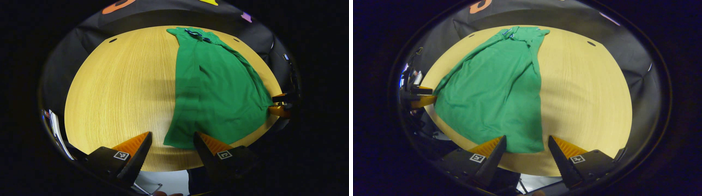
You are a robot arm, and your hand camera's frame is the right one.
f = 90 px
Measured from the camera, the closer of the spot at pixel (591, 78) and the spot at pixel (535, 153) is the spot at pixel (535, 153).
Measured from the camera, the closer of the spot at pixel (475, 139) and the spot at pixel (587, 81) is the spot at pixel (475, 139).
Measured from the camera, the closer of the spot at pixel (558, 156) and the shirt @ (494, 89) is the spot at pixel (558, 156).
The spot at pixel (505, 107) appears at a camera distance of 16.1 centimetres.
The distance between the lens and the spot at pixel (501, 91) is 17.2 centimetres.
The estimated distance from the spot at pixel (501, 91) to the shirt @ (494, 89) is 1.7 centimetres.
